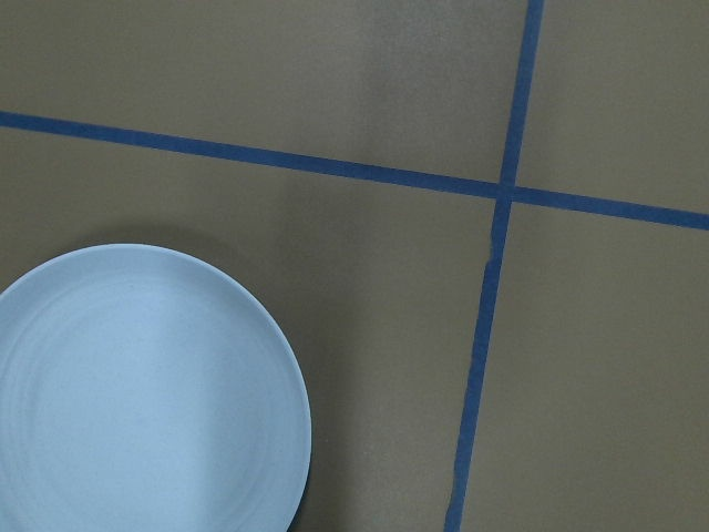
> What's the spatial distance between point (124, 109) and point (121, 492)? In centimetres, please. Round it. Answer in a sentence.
distance from point (124, 109) to point (121, 492) is roughly 25 cm
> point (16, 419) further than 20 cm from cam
yes
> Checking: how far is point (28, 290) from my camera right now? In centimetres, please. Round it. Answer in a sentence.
The camera's distance to point (28, 290) comes out to 31 cm.
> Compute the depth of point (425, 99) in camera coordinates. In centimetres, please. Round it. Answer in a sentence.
From where the picture was taken, point (425, 99) is about 33 cm away.
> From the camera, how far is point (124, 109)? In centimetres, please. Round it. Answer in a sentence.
The z-distance from the camera to point (124, 109) is 34 cm.
